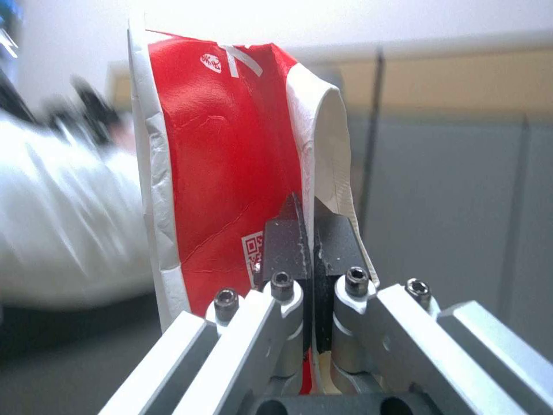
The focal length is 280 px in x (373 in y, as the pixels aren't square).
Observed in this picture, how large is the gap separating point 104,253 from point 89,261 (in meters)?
0.034

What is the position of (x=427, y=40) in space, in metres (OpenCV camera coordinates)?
(0.717, -0.594, 1.327)

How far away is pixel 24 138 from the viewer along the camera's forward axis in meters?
0.536

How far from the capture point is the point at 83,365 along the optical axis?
0.666 meters

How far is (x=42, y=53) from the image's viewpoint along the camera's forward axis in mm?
2778

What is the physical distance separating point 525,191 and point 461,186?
0.659ft

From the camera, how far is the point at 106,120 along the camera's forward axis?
1454 millimetres

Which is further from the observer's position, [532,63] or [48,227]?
[532,63]

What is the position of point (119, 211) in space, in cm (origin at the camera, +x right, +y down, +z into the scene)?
(-38.3, 0.7, 68.8)

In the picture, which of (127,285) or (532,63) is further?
(532,63)

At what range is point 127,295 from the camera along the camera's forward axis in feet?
2.440

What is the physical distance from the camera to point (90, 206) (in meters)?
0.633

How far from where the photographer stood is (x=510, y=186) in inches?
41.52

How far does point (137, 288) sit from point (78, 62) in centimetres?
249.6

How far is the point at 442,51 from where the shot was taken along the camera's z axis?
120.1 centimetres

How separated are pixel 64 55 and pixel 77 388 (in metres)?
2.805

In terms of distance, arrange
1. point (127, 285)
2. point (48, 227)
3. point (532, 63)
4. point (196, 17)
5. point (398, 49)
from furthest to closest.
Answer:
point (196, 17) > point (398, 49) > point (532, 63) > point (127, 285) > point (48, 227)
